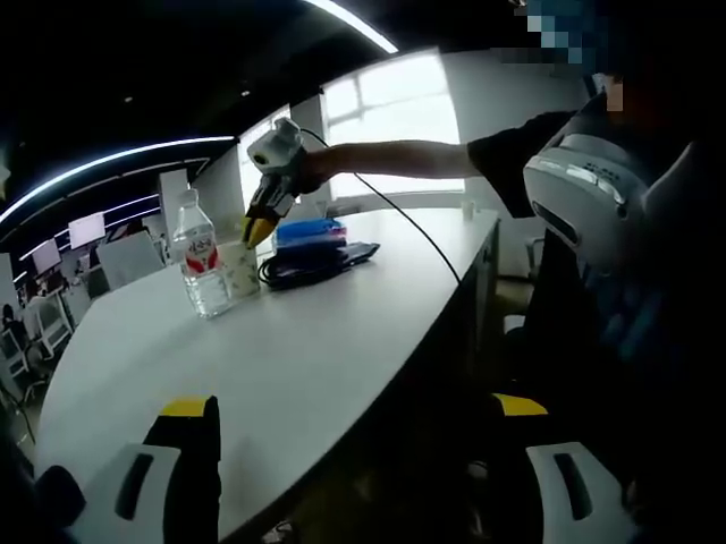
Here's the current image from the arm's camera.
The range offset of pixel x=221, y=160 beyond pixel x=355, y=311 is 12.5 ft.
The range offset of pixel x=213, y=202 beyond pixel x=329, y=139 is 6.3 ft.
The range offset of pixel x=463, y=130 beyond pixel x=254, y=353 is 5.5 ft.
